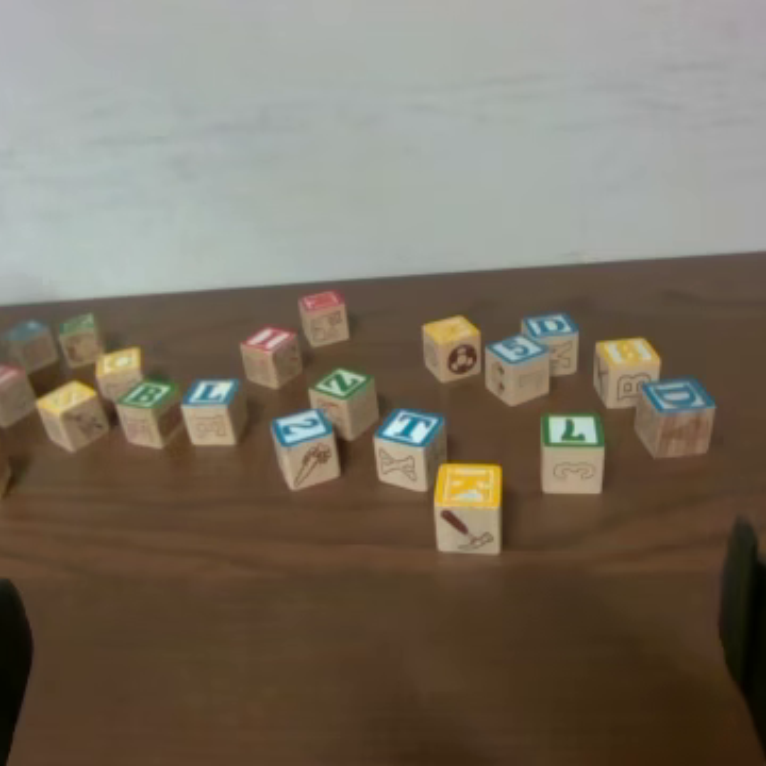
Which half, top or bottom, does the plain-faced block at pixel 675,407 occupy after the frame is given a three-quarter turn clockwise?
top

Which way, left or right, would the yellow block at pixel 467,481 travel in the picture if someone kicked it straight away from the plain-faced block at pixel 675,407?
left

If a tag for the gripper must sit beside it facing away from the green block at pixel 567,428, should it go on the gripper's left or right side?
left

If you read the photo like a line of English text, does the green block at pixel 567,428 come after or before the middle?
after

